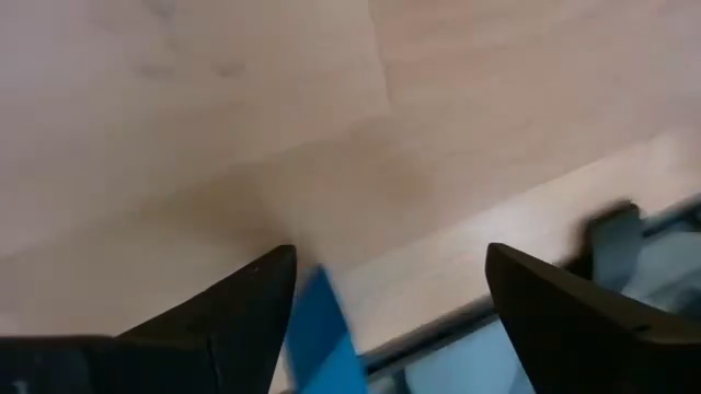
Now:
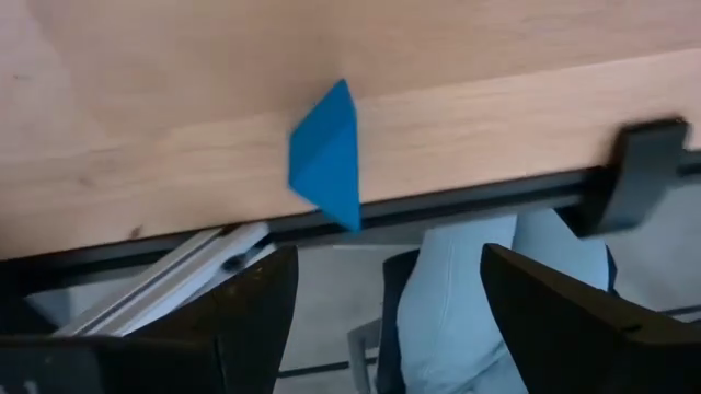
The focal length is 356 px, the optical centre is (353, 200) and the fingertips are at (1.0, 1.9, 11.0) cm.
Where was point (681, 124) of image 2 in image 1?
[635, 206]
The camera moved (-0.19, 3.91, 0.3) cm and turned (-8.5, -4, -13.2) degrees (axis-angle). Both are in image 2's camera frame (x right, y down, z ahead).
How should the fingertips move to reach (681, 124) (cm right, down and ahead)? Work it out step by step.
In image 1: (635, 206)
Lens distortion: small
Corrected for the turn = (635, 206) rotated by (8.5, 4, 13.2) degrees = (673, 223)
Parallax in y = 223 − 124 = 99 px
Pixels from centre = 223 − 200 = 23 px
Depth = (focal length × move down − pixels from centre × move ahead) ÷ parallax = (356 × 3.91 − 23 × 0.3) ÷ 99 = (1391.96 − 6.9) ÷ 99 = 1385.06 ÷ 99 = 14.0 cm
Right of the camera ≈ 13.1 cm
Down from the camera ≈ -3.0 cm
From the fingertips = (right, down, depth) − fingertips = (13.1, -3.0, 14.0) − (1.0, 1.9, 11.0) = (12.1, -4.9, 3.0) cm
Between the fingers? no
